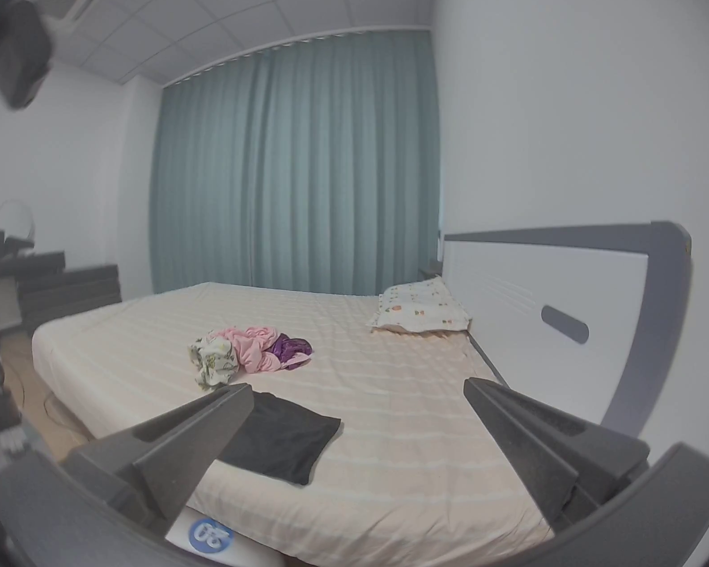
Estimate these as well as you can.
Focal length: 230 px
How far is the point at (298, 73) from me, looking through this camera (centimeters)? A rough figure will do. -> Approx. 168 centimeters
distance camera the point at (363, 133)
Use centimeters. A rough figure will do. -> Approx. 174 centimeters
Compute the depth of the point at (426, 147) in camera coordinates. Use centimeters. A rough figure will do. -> Approx. 170 centimeters
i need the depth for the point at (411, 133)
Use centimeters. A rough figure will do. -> Approx. 169 centimeters
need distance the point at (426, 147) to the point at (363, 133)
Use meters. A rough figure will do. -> Approx. 0.55 meters
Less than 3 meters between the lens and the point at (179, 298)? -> Yes
